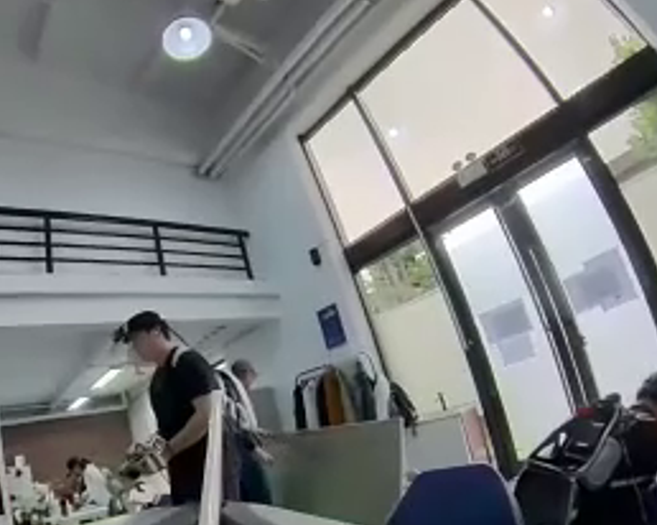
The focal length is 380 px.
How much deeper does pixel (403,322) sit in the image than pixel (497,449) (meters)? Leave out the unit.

0.85

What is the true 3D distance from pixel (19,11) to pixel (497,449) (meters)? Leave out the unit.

6.98

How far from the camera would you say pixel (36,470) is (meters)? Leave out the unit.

4.87

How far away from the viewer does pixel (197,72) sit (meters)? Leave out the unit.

5.08

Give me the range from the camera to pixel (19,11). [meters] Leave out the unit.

3.30

